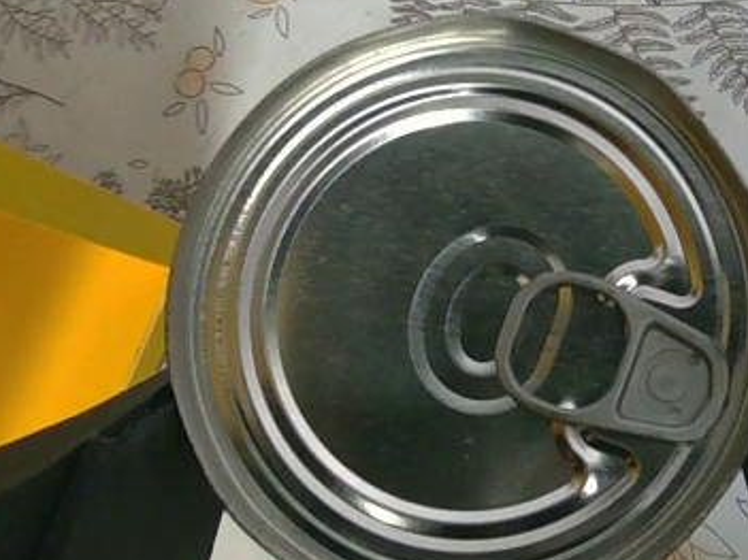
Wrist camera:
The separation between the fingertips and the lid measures 4.4 centimetres.
